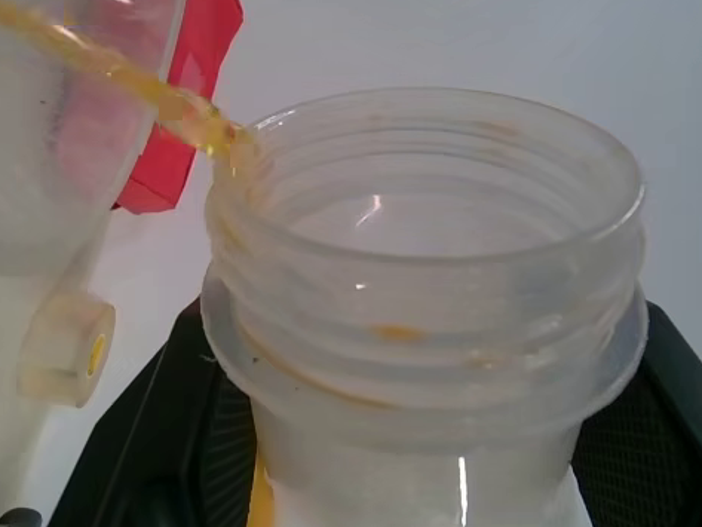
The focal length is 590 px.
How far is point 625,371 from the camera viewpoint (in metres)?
0.072

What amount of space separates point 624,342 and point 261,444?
1.84 inches

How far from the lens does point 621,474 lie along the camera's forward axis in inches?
2.87

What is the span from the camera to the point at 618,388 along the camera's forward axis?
0.071 meters

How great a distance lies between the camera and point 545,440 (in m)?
0.071

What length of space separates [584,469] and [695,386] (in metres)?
0.020

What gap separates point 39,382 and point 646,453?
46.6 centimetres

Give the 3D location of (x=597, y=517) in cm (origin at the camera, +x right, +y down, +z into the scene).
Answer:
(3.2, 3.3, 7.8)

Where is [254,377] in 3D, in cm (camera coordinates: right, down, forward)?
(-1.1, 1.3, 6.8)

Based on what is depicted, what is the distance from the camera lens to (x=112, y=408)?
66mm

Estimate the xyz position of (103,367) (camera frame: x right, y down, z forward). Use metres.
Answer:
(-0.214, 0.089, 0.503)

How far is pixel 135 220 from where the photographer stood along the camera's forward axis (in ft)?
1.716

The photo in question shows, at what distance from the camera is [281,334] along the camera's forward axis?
6.7 cm

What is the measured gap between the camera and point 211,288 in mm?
73

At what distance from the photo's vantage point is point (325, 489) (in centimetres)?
7.3
